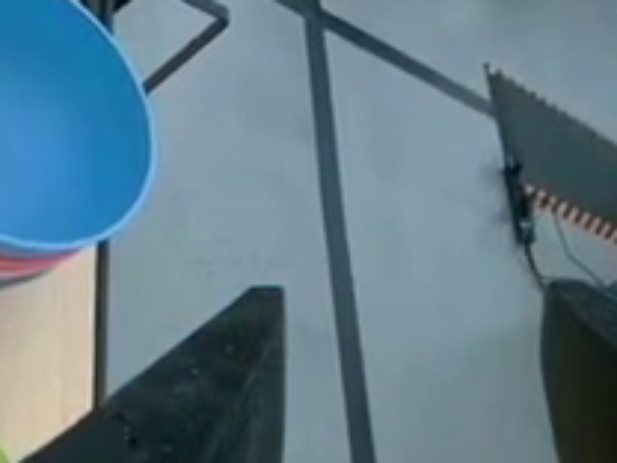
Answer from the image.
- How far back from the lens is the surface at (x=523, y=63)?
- 314 centimetres
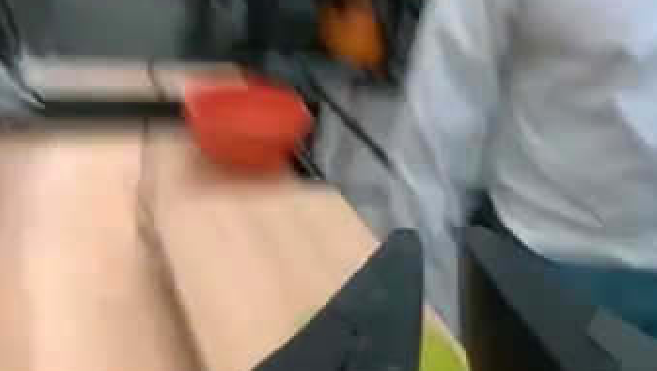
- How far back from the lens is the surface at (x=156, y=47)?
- 303 centimetres
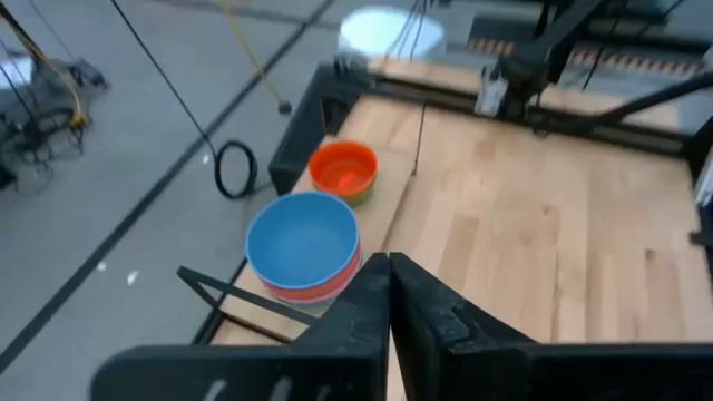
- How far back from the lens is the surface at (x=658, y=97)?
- 70 centimetres
